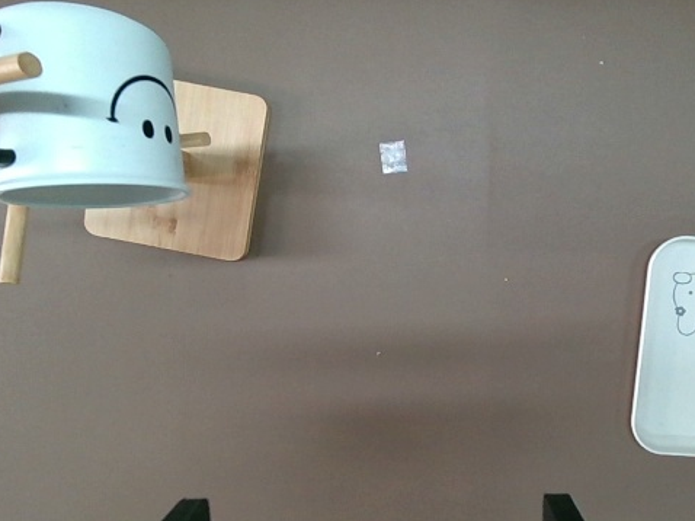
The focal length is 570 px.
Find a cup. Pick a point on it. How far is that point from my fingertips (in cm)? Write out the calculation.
Where the fingertips would meet: pixel (380, 509), depth ≈ 16.4 cm
Cup: pixel (83, 136), depth ≈ 26.8 cm
Ahead = object depth - fingertip depth = 26.8 - 16.4 = 10.4 cm
Right of the fingertips ≈ -14.9 cm
Down from the fingertips ≈ -13.9 cm
Distance = √(ahead² + right² + down²) = √(10.4² + (-14.9)² + (-13.9)²) = 22.9 cm
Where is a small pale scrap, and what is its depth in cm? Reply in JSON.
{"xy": [390, 150], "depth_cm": 54.9}
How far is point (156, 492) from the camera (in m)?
0.590
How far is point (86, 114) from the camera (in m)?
0.268
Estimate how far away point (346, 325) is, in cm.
56.8
